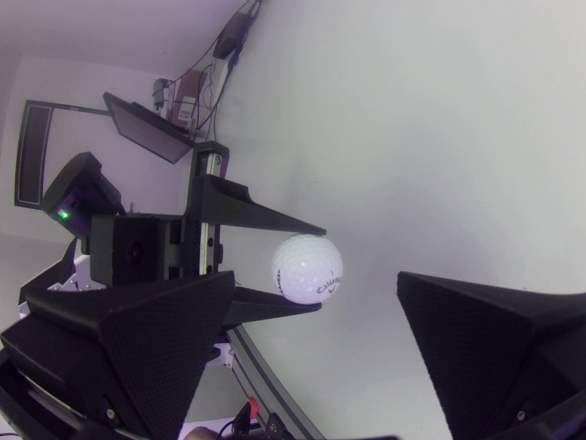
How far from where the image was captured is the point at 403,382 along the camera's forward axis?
8.54 inches

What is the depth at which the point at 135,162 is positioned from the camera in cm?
232.7

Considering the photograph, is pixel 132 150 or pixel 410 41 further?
pixel 132 150

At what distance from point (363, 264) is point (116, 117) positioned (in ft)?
3.587

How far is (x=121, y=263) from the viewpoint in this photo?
146 millimetres

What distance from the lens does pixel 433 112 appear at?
0.218m

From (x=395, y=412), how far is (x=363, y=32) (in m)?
0.456

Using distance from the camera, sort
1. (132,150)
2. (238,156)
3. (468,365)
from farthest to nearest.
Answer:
1. (132,150)
2. (238,156)
3. (468,365)

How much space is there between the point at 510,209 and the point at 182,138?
92.4cm

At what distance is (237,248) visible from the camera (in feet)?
1.946

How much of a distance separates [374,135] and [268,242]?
10.21 inches

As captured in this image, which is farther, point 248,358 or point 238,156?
point 238,156

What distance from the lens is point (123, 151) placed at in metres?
2.256

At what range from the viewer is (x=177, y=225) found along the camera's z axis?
0.595 ft

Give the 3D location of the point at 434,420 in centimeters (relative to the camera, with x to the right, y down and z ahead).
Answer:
(12.0, 18.4, 17.8)

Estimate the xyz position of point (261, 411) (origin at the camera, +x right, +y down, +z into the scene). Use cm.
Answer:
(-5.9, 31.6, 38.0)

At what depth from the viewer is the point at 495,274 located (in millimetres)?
162

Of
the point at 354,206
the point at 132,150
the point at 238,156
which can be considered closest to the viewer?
the point at 354,206

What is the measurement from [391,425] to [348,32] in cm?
49.8

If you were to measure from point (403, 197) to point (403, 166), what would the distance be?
0.030 m

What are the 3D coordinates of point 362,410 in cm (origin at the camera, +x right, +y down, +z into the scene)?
(7.1, 21.4, 25.2)

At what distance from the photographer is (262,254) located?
0.482 meters

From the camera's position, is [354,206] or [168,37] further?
[168,37]
